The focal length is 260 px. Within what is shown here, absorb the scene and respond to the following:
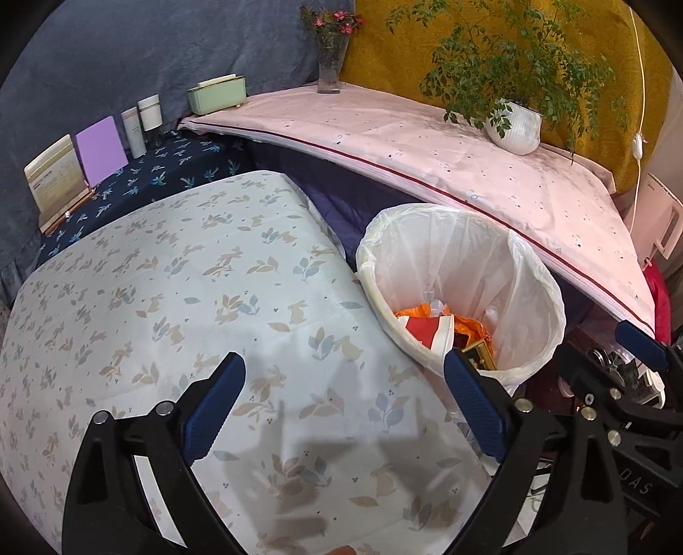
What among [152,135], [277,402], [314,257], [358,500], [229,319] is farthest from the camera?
[152,135]

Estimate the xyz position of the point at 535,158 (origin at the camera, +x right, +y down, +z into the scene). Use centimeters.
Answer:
(54.6, -33.6, 53.8)

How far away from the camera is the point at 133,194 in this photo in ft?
1.516

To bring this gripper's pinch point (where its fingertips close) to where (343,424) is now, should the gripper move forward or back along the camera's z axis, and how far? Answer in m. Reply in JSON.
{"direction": "forward", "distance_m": 0.035}

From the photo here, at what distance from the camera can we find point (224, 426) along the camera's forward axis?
0.516ft

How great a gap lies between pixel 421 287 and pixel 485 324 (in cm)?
12.3

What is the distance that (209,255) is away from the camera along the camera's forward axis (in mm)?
274

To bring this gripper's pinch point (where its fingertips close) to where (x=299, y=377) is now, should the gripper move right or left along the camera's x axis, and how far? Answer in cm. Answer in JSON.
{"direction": "left", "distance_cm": 3.2}

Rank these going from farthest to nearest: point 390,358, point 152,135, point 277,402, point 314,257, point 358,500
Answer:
point 152,135, point 314,257, point 390,358, point 277,402, point 358,500

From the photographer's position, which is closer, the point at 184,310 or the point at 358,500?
the point at 358,500

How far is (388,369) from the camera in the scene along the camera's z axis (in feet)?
0.628

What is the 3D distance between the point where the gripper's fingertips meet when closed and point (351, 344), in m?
0.078

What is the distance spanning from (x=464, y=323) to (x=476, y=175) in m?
0.243

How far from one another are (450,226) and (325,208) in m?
0.455

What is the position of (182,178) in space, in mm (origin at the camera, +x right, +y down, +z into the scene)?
(-425, -262, 570)

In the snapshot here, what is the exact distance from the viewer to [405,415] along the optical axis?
0.552 ft

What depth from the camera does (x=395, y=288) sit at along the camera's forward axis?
396 millimetres

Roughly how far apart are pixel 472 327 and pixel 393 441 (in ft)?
0.790

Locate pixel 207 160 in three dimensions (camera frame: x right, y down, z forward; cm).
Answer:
(-37.7, -32.5, 61.1)

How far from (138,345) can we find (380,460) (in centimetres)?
23.6

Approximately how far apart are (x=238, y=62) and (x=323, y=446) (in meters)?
1.166

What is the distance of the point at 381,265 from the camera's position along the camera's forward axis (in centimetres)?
32.0

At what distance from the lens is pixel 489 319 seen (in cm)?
35.5

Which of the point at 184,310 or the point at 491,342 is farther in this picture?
the point at 491,342

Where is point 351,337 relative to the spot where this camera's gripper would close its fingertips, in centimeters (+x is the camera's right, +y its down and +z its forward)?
(0.7, 1.4, 7.9)

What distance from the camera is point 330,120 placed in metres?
0.556

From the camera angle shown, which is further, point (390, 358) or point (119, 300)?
point (119, 300)
